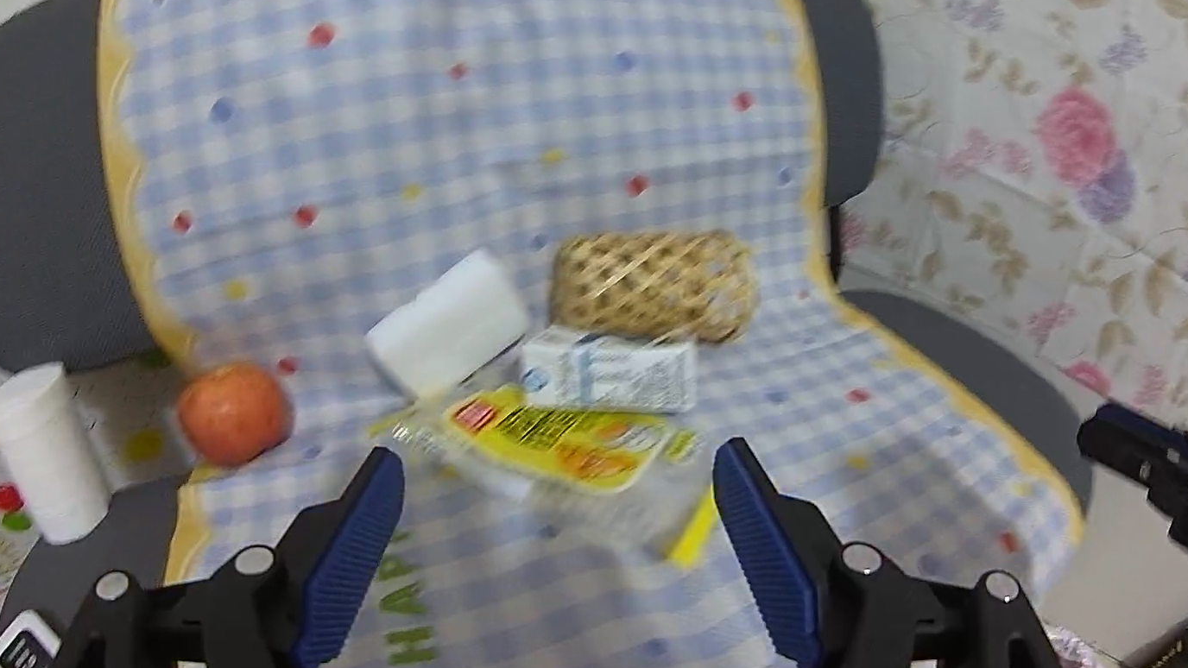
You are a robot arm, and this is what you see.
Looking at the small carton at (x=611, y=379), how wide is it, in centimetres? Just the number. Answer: 4.6
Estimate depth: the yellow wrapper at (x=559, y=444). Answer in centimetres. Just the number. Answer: 29.9
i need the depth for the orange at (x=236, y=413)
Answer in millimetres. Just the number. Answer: 297
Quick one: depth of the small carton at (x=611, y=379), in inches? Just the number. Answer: 12.6
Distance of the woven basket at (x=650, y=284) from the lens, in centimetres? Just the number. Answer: 36.3
